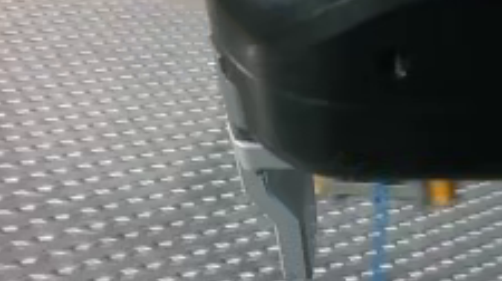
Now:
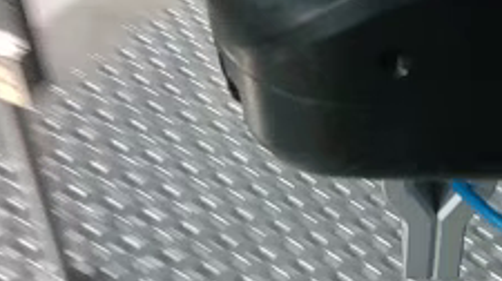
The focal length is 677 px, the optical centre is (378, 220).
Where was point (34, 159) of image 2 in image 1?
out of view
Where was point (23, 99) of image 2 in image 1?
out of view
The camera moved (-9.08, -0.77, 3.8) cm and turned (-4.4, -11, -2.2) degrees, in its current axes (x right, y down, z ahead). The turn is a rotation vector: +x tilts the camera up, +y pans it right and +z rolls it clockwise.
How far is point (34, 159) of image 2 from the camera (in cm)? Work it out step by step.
In image 1: out of view, so can't triangulate
Depth ≈ 25.4 cm
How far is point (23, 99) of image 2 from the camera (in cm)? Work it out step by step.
In image 1: out of view, so can't triangulate
Depth ≈ 22.3 cm
